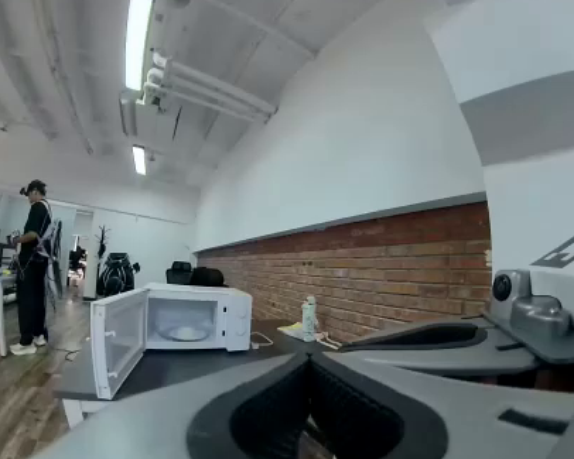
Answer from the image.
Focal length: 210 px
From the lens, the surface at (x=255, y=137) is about 2.571 m away.
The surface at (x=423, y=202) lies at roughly 0.745 m from the camera.
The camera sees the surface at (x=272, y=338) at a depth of 1.090 m.
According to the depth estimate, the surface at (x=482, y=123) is 0.395 m from the camera.
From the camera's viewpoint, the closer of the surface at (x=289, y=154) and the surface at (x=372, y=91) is the surface at (x=372, y=91).
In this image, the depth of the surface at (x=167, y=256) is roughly 4.841 m.
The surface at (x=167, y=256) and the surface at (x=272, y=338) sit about 4.684 m from each other.
